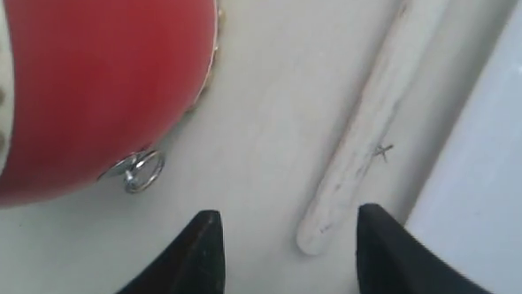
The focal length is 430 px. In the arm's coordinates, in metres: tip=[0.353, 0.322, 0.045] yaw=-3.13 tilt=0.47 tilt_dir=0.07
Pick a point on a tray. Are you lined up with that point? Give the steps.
Tray: pixel (518, 190)
Spot straight below the gripper: (351, 160)
Offset right in the image ≈ 0.057 m
Offset up in the image ≈ 0.002 m
Image right, in the arm's axes = (cos(yaw), sin(yaw)) = (cos(-3.13), sin(-3.13)) = (-1.000, -0.012)
Image up, in the arm's axes = (-sin(yaw), cos(yaw)) = (0.012, -1.000)
Move = offset right * image right + offset up * image up = 0.057 * (-1.000, -0.012) + 0.002 * (0.012, -1.000) = (-0.057, -0.003) m
Target = tip + move = (0.353, 0.322) + (-0.057, -0.003) = (0.296, 0.319) m
Length of the move = sqrt((-0.057)^2 + (-0.003)^2) = 0.057 m
Lined up (within 0.02 m)? 0.057 >= 0.02, so no
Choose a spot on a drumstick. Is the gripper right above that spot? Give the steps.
Drumstick: pixel (372, 119)
Spot straight below the gripper: (351, 160)
Offset right in the image ≈ 0.006 m
Offset up in the image ≈ 0.018 m
Image right, in the arm's axes = (cos(yaw), sin(yaw)) = (cos(-3.13), sin(-3.13)) = (-1.000, -0.012)
Image up, in the arm's axes = (-sin(yaw), cos(yaw)) = (0.012, -1.000)
Move = offset right * image right + offset up * image up = 0.006 * (-1.000, -0.012) + 0.018 * (0.012, -1.000) = (-0.006, -0.018) m
Target = tip + move = (0.353, 0.322) + (-0.006, -0.018) = (0.347, 0.304) m
Length of the move = sqrt((-0.006)^2 + (-0.018)^2) = 0.019 m
Lined up (within 0.02 m)? 0.019 < 0.02, so yes
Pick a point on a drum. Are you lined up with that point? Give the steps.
Drum: pixel (89, 57)
Spot straight below the gripper: (351, 160)
Offset right in the image ≈ -0.049 m
Offset up in the image ≈ 0.049 m
Image right, in the arm's axes = (cos(yaw), sin(yaw)) = (cos(-3.13), sin(-3.13)) = (-1.000, -0.012)
Image up, in the arm's axes = (-sin(yaw), cos(yaw)) = (0.012, -1.000)
Move = offset right * image right + offset up * image up = -0.049 * (-1.000, -0.012) + 0.049 * (0.012, -1.000) = (0.050, -0.048) m
Target = tip + move = (0.353, 0.322) + (0.050, -0.048) = (0.403, 0.274) m
Length of the move = sqrt(0.050^2 + (-0.048)^2) = 0.069 m
Lined up (within 0.02 m)? 0.069 >= 0.02, so no
